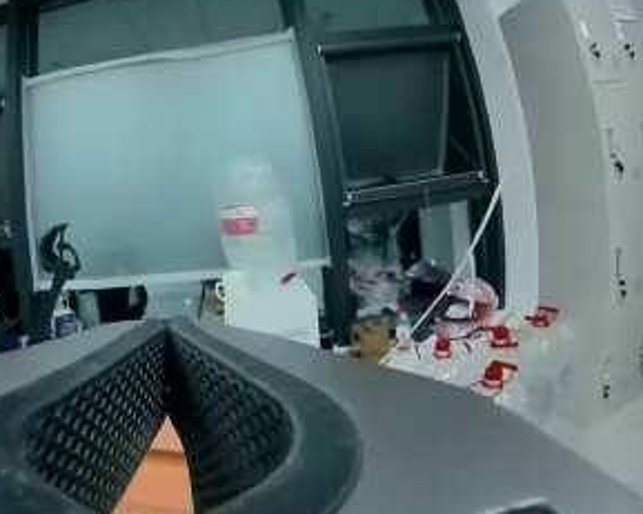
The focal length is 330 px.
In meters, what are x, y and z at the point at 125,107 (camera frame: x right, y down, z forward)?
(-0.936, -0.715, 1.350)

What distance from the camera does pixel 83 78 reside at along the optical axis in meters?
1.246

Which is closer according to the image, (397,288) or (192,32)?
(192,32)

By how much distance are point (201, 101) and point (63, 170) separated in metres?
0.828

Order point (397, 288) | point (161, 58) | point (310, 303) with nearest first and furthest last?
point (310, 303)
point (161, 58)
point (397, 288)

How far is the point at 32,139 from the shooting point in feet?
4.059

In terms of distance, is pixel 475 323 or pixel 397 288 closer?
pixel 475 323

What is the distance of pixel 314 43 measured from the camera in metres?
1.450

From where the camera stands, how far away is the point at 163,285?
1726 millimetres

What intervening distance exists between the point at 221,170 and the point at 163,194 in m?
0.606

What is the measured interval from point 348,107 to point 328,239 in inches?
26.84

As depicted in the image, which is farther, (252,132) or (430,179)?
(430,179)

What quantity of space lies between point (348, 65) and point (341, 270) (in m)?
1.014

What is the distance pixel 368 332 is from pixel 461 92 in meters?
1.295

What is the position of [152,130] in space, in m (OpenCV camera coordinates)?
(-0.799, -0.600, 1.414)

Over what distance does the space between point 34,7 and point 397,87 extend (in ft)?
7.133

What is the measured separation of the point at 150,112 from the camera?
1391 mm

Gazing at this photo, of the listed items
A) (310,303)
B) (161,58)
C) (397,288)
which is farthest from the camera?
(397,288)

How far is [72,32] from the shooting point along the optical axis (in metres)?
1.225

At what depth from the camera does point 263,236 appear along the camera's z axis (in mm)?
1101

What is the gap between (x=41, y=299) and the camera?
1407 millimetres

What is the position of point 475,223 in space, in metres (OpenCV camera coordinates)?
(0.867, -0.152, 2.008)

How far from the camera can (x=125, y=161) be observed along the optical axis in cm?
141.2
